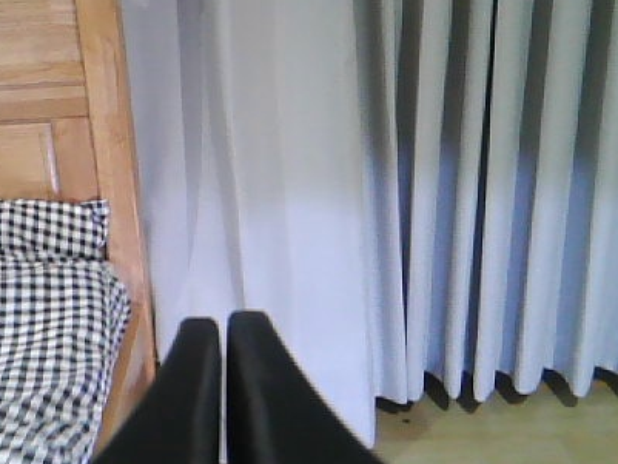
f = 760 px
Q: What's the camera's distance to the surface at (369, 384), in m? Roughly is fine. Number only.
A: 1.50
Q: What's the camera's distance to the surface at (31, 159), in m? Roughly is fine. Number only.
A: 1.23
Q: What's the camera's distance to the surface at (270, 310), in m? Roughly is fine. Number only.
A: 1.42
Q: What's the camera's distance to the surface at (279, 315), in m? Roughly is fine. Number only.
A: 1.43
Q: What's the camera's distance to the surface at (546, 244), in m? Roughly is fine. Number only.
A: 1.61
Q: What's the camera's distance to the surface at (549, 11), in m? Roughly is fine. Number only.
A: 1.45
